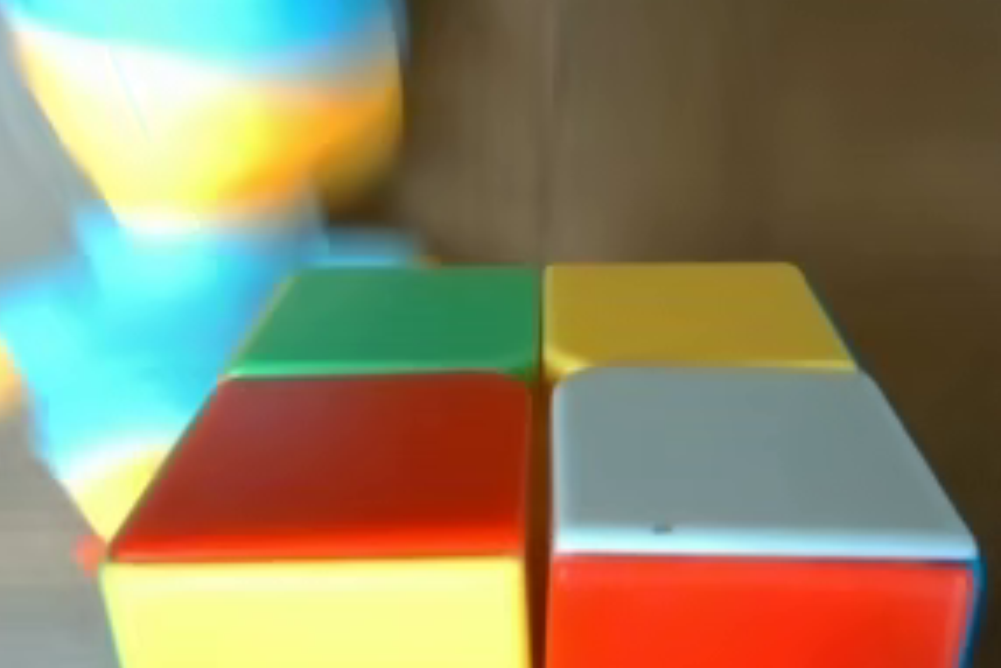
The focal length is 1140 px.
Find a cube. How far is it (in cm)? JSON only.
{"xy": [316, 599], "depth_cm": 6.6}
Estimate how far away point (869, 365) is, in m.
0.19
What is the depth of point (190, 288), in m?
0.15
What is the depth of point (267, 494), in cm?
7.0
